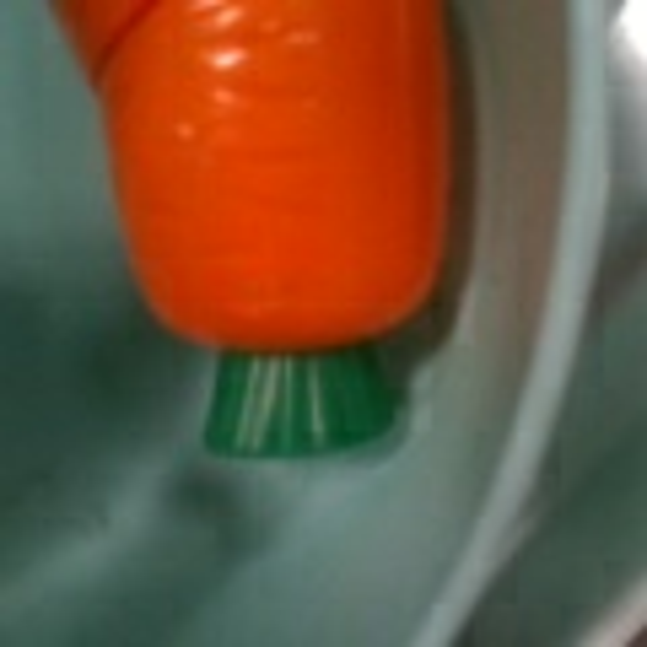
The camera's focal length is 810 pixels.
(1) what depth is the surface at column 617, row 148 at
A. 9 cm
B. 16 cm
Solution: A
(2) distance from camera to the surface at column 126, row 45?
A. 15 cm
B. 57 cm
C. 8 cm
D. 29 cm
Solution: C
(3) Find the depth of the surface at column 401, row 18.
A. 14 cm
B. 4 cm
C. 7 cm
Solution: C
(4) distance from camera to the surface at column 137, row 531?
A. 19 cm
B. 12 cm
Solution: B
